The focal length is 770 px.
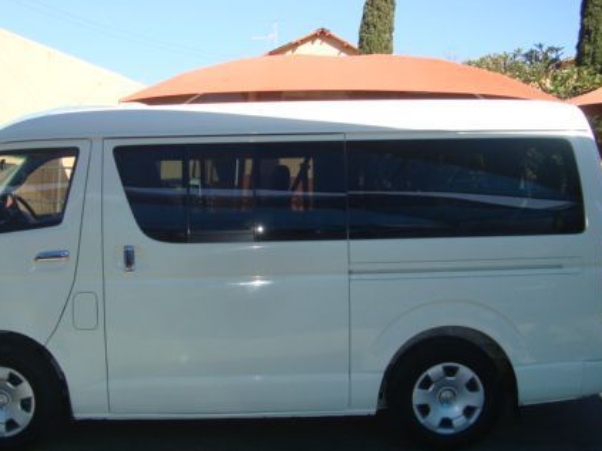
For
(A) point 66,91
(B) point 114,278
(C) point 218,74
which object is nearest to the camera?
(B) point 114,278

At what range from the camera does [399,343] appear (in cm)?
483

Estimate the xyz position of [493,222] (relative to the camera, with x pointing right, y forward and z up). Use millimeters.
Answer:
(1207, 4934, 21)

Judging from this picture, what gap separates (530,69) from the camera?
2220cm

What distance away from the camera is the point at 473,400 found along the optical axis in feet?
16.2

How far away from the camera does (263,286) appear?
4690 millimetres

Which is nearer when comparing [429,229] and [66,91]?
[429,229]

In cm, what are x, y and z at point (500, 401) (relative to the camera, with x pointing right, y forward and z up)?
(125, 499, -111)

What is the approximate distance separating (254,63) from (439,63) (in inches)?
110

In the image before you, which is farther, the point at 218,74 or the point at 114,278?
the point at 218,74

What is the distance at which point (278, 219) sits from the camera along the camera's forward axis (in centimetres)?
476

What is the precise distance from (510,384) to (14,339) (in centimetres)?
315

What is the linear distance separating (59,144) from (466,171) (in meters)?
2.59

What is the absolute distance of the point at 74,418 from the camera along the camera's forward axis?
480 cm

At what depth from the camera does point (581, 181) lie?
502 cm

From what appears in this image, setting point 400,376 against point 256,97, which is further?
point 256,97

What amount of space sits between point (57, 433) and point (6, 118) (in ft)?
61.2

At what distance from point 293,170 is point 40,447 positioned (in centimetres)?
241

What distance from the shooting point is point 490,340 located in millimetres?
4970

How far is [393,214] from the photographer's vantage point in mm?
4860

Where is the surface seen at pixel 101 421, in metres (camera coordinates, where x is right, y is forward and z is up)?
(-1.43, 5.47, -1.41)

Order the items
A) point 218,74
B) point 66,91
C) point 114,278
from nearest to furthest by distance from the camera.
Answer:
point 114,278 < point 218,74 < point 66,91

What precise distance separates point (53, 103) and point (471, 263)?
2114 centimetres
